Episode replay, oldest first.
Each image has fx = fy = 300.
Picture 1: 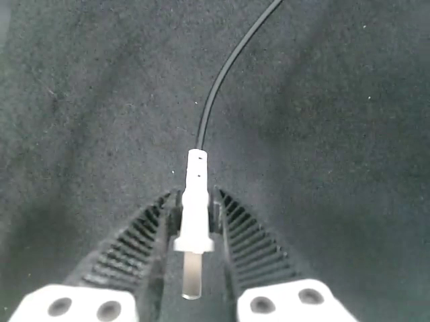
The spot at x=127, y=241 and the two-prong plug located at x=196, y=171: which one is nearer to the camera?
The spot at x=127, y=241.

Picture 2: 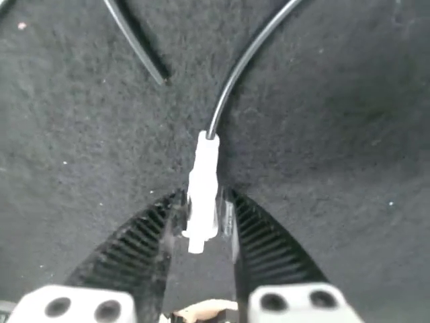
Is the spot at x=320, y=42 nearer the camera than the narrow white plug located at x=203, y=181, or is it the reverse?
The spot at x=320, y=42.

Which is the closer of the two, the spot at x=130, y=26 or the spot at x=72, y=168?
The spot at x=130, y=26.

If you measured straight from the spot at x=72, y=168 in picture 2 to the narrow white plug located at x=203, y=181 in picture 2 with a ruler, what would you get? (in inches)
About 2.3 inches.

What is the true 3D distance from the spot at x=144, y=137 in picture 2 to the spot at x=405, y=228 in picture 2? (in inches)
About 4.8 inches.

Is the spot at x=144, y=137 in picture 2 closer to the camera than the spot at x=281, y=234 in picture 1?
Yes.

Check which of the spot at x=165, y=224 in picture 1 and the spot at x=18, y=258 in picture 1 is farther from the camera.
The spot at x=18, y=258 in picture 1.

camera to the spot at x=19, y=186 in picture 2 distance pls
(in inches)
About 5.5 inches.

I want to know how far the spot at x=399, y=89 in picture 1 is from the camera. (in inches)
About 6.7 inches.

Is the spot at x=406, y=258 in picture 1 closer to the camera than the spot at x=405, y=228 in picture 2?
No.

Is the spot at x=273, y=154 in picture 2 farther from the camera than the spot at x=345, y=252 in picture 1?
No.

